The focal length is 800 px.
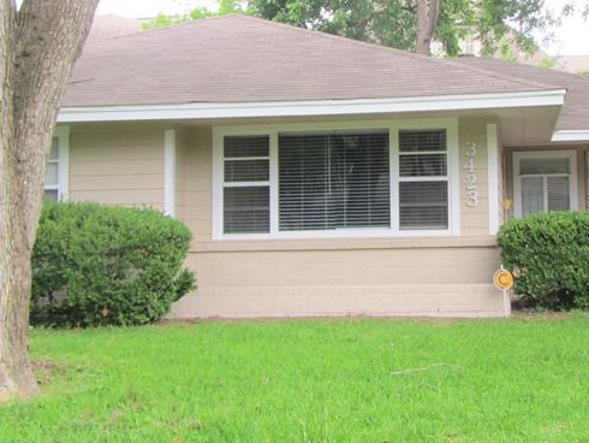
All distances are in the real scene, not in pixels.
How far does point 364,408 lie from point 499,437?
0.98 m

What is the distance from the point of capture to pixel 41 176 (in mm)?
6011

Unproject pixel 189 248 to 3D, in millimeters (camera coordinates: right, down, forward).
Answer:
(-1270, 308, 10130)

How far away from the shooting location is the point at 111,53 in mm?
13066

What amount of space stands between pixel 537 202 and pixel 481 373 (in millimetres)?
8354

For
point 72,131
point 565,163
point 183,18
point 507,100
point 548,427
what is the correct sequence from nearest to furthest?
1. point 548,427
2. point 507,100
3. point 72,131
4. point 565,163
5. point 183,18

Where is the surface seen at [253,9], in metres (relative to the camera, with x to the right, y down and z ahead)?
(-1.40, -7.19, 26.80)

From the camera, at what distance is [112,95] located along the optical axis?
10651mm

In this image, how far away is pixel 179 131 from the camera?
36.1 feet

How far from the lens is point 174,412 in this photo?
5192 mm

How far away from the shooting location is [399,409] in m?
5.06

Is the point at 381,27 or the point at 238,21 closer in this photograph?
the point at 238,21

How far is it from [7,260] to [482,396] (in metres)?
3.29

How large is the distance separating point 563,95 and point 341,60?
3.57m

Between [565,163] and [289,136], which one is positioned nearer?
[289,136]

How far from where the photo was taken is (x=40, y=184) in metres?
6.01

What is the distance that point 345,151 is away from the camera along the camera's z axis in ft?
35.2

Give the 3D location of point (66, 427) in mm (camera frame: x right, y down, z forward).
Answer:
(-1291, 1166, 4936)

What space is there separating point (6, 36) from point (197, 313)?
221 inches

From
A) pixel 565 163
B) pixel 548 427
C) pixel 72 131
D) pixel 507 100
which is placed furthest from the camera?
pixel 565 163

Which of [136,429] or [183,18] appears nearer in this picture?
[136,429]

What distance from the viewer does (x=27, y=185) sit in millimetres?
5887

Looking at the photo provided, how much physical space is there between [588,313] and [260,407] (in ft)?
18.4
